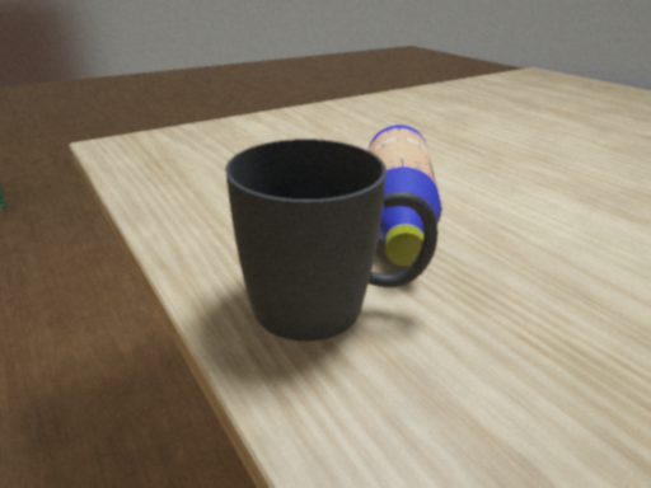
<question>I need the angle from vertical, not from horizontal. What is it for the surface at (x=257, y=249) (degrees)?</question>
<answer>3°</answer>
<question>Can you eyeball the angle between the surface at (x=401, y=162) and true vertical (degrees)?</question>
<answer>84°</answer>
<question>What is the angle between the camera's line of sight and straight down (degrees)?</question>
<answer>58°</answer>
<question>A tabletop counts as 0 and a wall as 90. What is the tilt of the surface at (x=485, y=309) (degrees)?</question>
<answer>0°</answer>
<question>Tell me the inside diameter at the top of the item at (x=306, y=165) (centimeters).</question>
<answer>9.5 cm</answer>
